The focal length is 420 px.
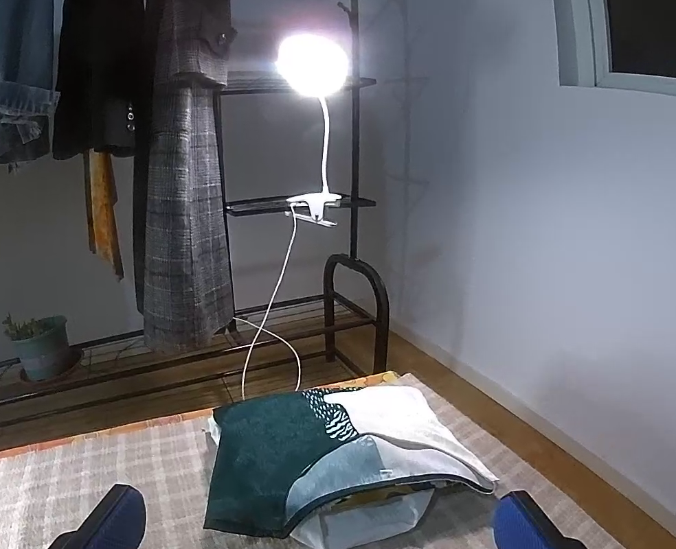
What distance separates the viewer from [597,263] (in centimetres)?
84.4

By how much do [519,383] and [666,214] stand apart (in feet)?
2.065

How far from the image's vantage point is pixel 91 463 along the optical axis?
42.4 centimetres

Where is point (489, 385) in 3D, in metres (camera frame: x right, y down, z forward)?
(0.459, 0.317, 1.190)

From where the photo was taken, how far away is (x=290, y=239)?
164.4 cm

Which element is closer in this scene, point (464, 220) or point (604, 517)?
point (604, 517)

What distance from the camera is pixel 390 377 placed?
0.697m

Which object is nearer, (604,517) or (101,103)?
(101,103)

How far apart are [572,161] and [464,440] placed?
0.728 metres

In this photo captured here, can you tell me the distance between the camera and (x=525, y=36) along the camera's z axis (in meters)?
0.911

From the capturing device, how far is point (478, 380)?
1.232 m

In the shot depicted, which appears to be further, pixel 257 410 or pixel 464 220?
pixel 464 220

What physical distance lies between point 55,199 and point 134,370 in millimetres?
732

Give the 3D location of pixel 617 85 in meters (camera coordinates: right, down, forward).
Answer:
(0.638, -0.480, 0.764)

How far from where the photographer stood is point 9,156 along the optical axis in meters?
0.565

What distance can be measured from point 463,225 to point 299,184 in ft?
2.103

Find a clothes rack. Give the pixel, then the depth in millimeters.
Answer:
(355, 141), 1066 millimeters

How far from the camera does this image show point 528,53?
91.5 centimetres
